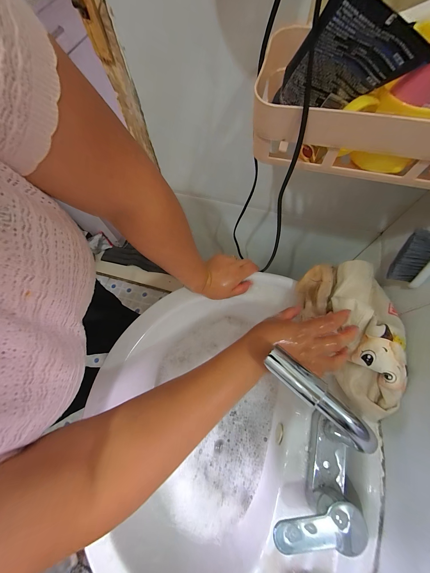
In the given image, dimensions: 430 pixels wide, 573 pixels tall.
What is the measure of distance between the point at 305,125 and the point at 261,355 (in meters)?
0.243

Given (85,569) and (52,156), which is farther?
(85,569)

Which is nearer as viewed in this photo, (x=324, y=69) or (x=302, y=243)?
(x=324, y=69)

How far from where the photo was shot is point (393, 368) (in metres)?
0.264

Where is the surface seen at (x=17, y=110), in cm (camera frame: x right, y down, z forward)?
(-11.4, -10.2, 12.7)

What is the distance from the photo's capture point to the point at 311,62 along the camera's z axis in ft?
0.550

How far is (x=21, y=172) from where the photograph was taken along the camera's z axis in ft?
0.516

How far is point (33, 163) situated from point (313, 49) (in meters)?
0.215

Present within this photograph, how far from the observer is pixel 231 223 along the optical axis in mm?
530

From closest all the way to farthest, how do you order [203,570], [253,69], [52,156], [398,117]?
[52,156] → [398,117] → [253,69] → [203,570]

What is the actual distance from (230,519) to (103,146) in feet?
1.786

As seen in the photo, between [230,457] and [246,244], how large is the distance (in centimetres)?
46.7

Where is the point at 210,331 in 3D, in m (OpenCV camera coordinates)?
(-0.010, 0.098, 0.472)

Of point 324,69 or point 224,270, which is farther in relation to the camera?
point 224,270

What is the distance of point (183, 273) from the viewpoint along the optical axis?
0.348m

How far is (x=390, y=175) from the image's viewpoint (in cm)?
22.4

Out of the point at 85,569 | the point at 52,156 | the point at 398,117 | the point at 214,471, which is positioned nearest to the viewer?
the point at 52,156

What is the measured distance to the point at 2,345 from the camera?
0.505 feet

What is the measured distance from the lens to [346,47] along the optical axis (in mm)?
151

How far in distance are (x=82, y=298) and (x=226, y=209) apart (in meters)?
0.366

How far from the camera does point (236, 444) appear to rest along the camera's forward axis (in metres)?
0.406

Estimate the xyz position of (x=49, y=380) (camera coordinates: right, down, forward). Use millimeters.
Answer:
(-139, 79, 184)

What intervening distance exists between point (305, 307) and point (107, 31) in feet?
1.475
